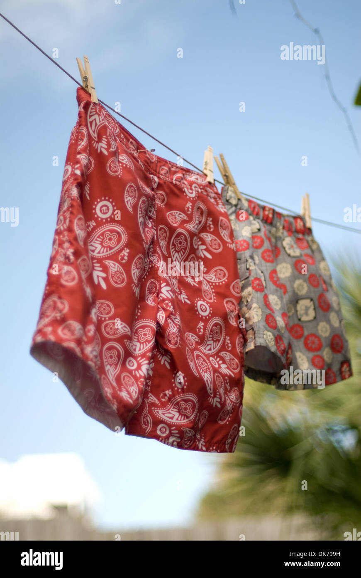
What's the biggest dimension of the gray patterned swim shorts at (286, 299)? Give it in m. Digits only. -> 0.342
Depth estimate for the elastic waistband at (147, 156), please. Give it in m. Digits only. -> 1.140
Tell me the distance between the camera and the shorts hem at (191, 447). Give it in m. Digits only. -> 1.045
